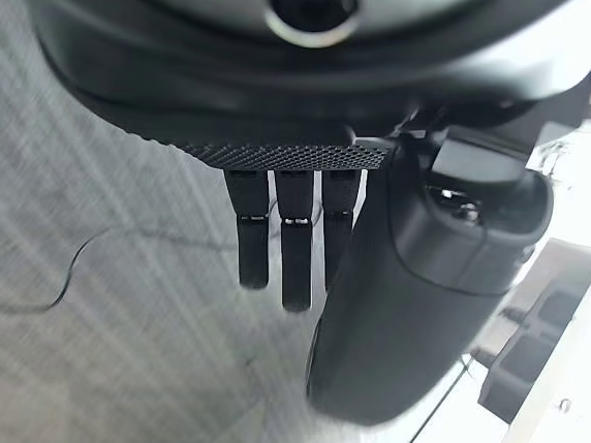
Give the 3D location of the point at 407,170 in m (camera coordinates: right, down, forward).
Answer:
(0.023, -0.010, 0.062)

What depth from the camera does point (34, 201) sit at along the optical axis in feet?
1.960

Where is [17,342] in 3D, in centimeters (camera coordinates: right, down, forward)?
(-55.0, 24.1, 66.0)

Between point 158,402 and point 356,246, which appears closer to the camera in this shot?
point 356,246

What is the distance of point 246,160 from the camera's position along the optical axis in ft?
0.320

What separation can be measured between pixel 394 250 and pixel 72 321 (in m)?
0.845

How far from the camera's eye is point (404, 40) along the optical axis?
4.3cm

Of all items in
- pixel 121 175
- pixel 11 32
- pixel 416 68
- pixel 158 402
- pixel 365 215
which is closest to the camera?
pixel 416 68

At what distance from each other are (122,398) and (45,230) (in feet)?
1.689

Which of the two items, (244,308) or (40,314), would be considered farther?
(244,308)

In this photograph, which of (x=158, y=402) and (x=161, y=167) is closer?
(x=161, y=167)

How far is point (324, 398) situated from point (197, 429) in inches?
50.54

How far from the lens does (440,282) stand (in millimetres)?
61

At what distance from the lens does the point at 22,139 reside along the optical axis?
55.7 centimetres

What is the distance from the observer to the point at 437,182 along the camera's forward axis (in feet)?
0.195

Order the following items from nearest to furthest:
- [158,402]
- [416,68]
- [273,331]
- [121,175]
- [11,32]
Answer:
[416,68]
[11,32]
[121,175]
[158,402]
[273,331]

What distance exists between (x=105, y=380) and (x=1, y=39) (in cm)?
73.9

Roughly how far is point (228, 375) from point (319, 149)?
3.955 feet

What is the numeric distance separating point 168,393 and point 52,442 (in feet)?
0.910

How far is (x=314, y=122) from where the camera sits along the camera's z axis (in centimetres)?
5.7

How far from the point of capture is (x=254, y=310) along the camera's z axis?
3.524 ft

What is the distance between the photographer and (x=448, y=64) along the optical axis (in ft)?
0.140

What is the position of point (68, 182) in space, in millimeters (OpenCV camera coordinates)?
(-412, -71, 617)
